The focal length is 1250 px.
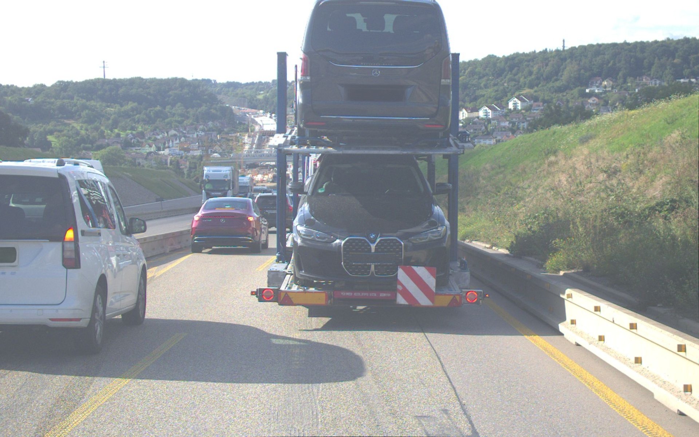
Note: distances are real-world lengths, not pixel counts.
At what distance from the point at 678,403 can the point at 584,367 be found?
2358 millimetres

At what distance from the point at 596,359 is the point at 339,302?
3170 millimetres

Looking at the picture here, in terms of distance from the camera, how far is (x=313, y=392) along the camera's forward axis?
31.3 feet

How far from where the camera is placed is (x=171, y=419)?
843 centimetres

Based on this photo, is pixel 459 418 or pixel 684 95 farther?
pixel 684 95

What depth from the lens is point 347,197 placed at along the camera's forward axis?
47.2 ft

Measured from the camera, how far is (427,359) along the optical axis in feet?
37.4

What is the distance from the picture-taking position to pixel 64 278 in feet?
35.1

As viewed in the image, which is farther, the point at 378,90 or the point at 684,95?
the point at 684,95

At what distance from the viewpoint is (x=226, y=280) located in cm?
2180

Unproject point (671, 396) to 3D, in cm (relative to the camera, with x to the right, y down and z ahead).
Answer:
(232, 130, 893)

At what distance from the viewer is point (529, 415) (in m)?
8.65

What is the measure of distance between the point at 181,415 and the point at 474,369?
3.25 m

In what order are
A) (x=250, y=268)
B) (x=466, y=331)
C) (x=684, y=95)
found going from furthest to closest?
(x=684, y=95) > (x=250, y=268) > (x=466, y=331)

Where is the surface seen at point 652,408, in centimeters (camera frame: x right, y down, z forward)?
(218, 138, 891)

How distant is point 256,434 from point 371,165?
7960mm

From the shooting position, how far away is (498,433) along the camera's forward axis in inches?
317

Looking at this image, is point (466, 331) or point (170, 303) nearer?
point (466, 331)

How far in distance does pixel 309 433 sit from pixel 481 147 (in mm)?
7116

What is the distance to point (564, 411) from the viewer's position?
8.74 meters

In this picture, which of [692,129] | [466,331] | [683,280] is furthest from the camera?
[692,129]

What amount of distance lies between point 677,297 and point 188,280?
9.52 meters

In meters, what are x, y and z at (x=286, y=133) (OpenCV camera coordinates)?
(-0.83, -1.09, 17.08)
